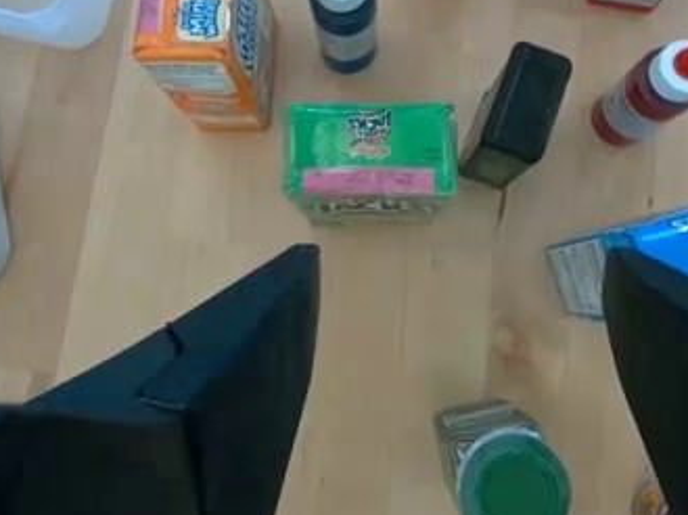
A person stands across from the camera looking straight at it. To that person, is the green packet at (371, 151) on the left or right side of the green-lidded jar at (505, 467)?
right
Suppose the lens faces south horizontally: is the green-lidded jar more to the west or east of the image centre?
west
